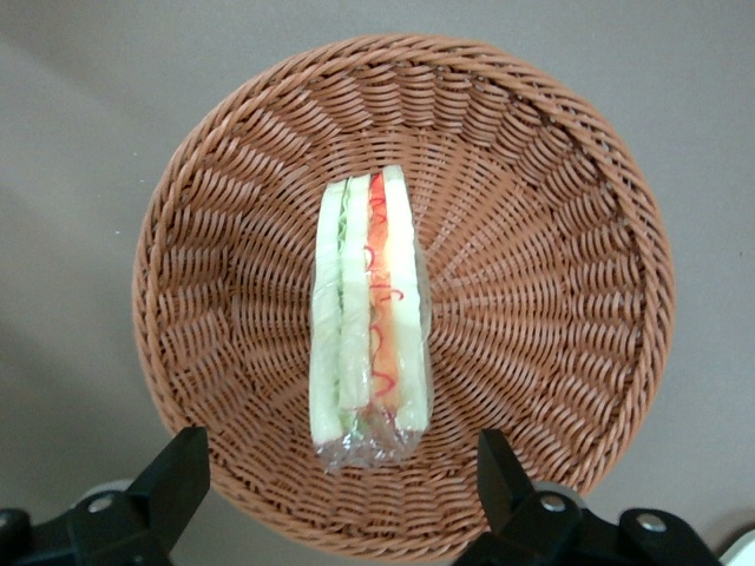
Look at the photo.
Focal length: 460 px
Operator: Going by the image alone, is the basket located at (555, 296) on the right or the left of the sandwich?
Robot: right
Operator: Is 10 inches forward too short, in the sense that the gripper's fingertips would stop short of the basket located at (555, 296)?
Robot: no
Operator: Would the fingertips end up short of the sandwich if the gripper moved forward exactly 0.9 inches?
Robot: yes
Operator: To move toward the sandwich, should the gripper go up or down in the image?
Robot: up
